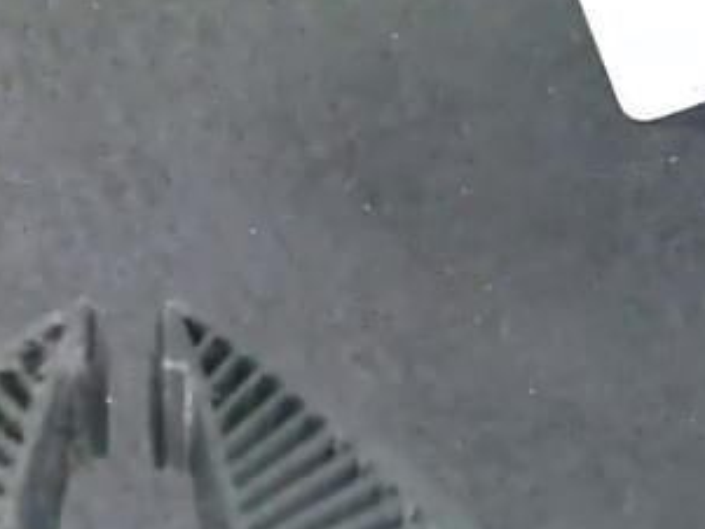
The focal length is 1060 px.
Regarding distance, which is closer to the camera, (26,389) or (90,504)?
(26,389)

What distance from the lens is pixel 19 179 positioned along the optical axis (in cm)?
17.2

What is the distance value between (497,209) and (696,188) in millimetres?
30

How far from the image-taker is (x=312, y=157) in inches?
6.76

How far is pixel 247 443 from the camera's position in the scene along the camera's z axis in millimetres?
105

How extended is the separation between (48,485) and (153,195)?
74mm

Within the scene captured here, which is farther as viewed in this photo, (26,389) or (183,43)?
(183,43)

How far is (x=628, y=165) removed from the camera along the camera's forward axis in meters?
0.172

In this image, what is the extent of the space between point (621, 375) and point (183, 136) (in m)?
0.077

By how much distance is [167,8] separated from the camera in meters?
0.172

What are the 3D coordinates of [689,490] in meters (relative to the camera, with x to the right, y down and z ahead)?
(0.049, 0.033, 0.171)

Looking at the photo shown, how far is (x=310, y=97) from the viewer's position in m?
0.172

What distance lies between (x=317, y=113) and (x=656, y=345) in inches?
2.47

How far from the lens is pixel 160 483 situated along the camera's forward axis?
0.171 m

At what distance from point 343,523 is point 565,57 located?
10.1cm

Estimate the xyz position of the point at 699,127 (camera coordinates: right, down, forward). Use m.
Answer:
(0.053, -0.021, 0.173)

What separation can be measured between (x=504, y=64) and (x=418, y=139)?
1.8 centimetres

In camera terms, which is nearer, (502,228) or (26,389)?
(26,389)

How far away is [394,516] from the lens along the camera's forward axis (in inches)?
3.80

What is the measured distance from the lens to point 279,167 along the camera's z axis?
0.172 metres

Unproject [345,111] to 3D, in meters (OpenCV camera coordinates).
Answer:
(-0.001, -0.025, 0.172)
